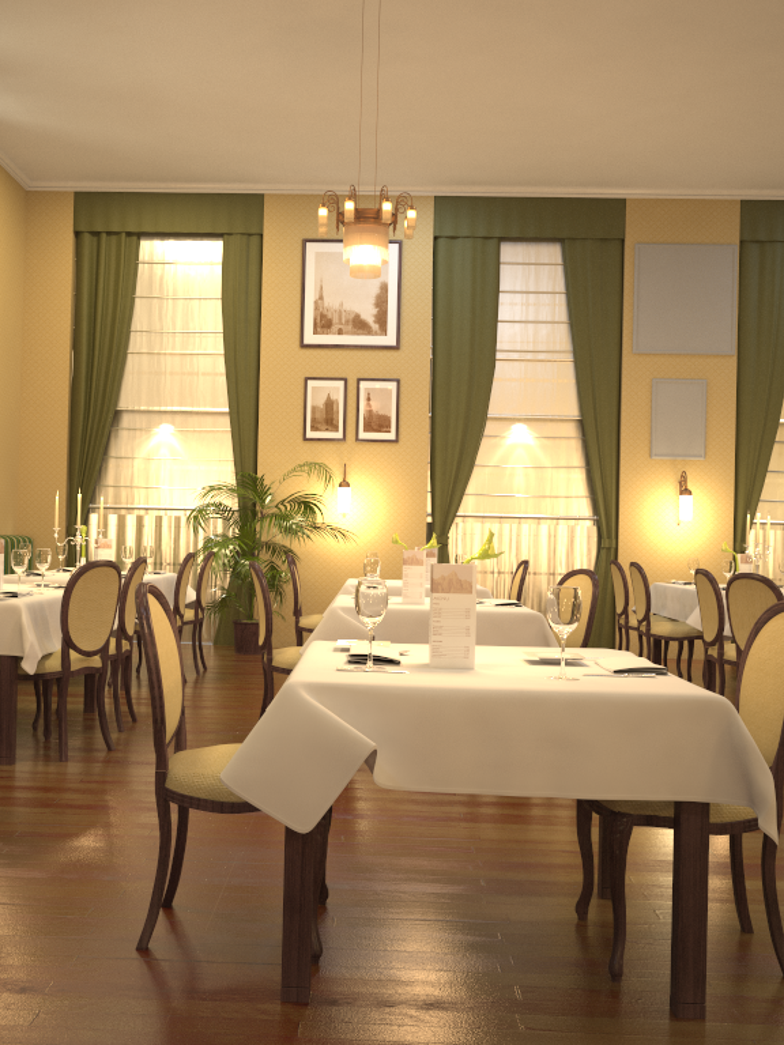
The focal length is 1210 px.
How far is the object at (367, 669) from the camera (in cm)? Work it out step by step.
Endpoints: (338, 668), (408, 671)
Physical span ≈ 17.5 cm
Span in the image = √((408 − 338)² + (671 − 668)²) = 70 px
Depth = focal length × physical span ÷ span in the image = 1210 × 17.5 ÷ 70 = 302.5 cm
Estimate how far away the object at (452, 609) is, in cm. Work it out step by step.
Endpoints: (452, 563), (452, 668)
Physical span ≈ 27.8 cm
Span in the image = 668 − 563 = 105 px
Depth = focal length × physical span ÷ span in the image = 1210 × 27.8 ÷ 105 = 320.4 cm
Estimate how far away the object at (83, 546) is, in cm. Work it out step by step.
Endpoints: (79, 524), (79, 567)
Physical span ≈ 32.2 cm
Span in the image = 567 − 524 = 43 px
Depth = focal length × physical span ÷ span in the image = 1210 × 32.2 ÷ 43 = 906.1 cm
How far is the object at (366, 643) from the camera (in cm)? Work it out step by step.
Endpoints: (334, 648), (391, 641)
Physical span ≈ 17.1 cm
Span in the image = √((391 − 334)² + (648 − 641)²) = 57 px
Depth = focal length × physical span ÷ span in the image = 1210 × 17.1 ÷ 57 = 363.0 cm
